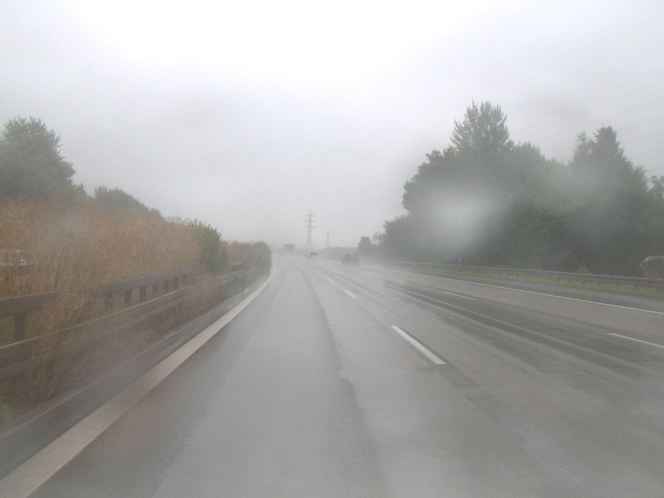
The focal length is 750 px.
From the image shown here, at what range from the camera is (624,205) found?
55051mm

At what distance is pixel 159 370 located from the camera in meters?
9.90

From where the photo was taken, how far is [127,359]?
10189 millimetres

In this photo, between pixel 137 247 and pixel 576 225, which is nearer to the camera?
pixel 137 247

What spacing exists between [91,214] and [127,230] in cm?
69

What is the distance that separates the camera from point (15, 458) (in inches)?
217

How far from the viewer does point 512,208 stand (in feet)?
216

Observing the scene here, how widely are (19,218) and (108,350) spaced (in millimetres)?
3392

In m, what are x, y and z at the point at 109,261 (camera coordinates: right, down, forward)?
(-3.63, 0.19, 12.26)

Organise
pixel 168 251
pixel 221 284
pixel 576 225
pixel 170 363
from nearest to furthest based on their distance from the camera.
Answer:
pixel 170 363, pixel 168 251, pixel 221 284, pixel 576 225

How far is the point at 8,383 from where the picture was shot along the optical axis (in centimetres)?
734

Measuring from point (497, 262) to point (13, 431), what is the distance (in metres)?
63.7

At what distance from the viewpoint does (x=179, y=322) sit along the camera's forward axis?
15.2 metres

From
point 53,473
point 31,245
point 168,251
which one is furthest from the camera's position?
point 168,251

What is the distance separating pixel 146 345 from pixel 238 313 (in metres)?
8.42

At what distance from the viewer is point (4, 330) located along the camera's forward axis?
8.73 m

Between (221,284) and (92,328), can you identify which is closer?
(92,328)

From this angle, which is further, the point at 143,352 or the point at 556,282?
the point at 556,282

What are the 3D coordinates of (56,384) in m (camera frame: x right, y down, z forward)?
(-2.73, 1.28, 7.44)

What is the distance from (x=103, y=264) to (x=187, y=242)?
8659 mm

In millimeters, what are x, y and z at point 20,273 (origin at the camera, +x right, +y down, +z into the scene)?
(-4916, 359, 11846)

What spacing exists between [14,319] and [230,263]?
15318 millimetres

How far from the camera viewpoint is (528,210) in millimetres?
62938
